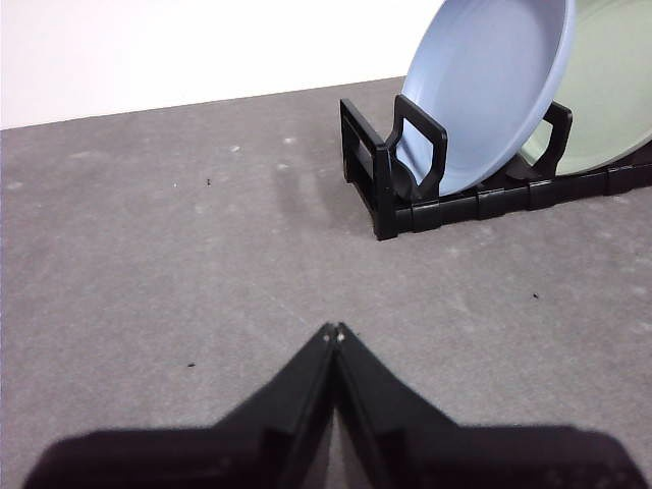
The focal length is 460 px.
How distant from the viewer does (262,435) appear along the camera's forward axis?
56 mm

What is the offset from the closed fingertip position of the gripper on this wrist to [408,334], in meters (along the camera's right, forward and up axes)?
(0.045, 0.148, -0.027)

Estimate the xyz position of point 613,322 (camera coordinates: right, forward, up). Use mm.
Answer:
(166, 276, -46)

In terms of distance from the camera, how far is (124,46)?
64.3cm

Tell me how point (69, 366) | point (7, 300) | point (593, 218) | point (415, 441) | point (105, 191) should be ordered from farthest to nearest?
1. point (105, 191)
2. point (593, 218)
3. point (7, 300)
4. point (69, 366)
5. point (415, 441)

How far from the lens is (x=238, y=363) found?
27.2 cm

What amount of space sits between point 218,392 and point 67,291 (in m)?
0.162

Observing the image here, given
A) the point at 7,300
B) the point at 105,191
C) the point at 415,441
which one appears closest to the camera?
the point at 415,441

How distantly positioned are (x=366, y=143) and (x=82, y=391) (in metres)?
0.250

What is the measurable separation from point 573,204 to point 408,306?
0.188 metres

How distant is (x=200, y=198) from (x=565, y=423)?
0.351 m

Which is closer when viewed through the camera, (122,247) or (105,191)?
(122,247)

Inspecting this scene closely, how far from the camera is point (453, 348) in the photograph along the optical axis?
268mm

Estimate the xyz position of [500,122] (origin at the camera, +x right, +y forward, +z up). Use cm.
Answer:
(12.6, 34.9, 9.2)

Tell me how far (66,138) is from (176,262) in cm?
37.7

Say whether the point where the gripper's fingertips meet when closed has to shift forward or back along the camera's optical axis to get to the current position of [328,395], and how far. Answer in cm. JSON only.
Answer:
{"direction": "back", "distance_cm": 2.0}

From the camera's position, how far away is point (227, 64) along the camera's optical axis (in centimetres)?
68.1

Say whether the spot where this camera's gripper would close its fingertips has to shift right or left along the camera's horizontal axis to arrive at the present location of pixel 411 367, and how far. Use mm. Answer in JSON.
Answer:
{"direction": "right", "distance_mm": 44}

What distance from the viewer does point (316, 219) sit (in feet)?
1.304

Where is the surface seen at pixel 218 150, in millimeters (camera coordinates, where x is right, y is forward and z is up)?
(-135, 542, 111)

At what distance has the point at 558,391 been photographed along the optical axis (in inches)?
9.44

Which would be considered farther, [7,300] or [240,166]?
[240,166]

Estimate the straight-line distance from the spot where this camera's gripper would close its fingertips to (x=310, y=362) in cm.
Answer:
2.9

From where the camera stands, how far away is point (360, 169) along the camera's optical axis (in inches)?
16.23

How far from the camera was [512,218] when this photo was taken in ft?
1.232

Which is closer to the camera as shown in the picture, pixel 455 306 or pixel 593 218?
pixel 455 306

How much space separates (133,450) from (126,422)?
0.220 metres
